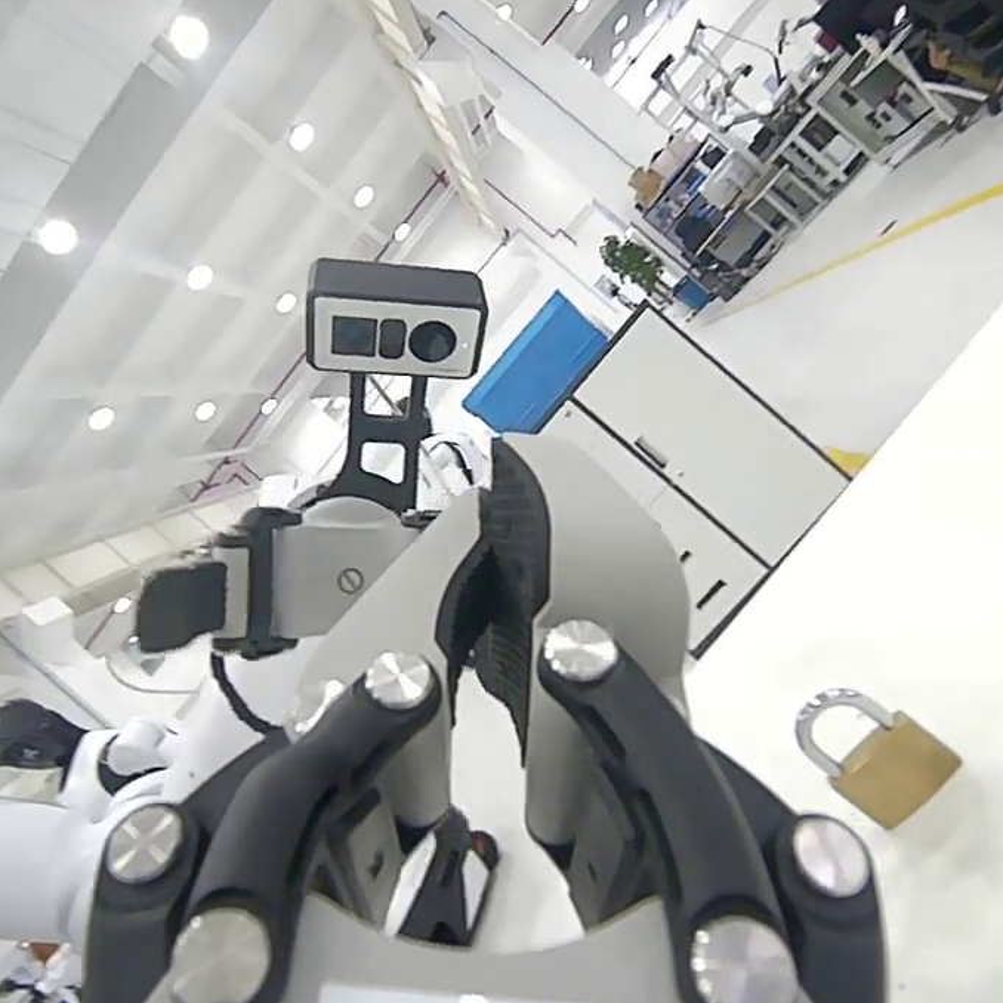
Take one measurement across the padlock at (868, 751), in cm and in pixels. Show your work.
True span ≈ 4.2 cm
Endpoints: (837, 789), (900, 713)
Span in pixels = √((900 − 837)² + (789 − 713)²) = 99 px
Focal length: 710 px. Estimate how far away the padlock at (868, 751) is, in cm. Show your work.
Distance from the camera = focal length × true span ÷ span in pixels = 710 × 4.2 ÷ 99 = 30.1 cm
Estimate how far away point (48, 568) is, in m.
5.577
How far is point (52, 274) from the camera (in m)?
4.017
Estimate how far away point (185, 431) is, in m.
6.234
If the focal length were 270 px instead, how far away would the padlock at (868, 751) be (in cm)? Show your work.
Distance from the camera = focal length × true span ÷ span in pixels = 270 × 4.2 ÷ 99 = 11.5 cm
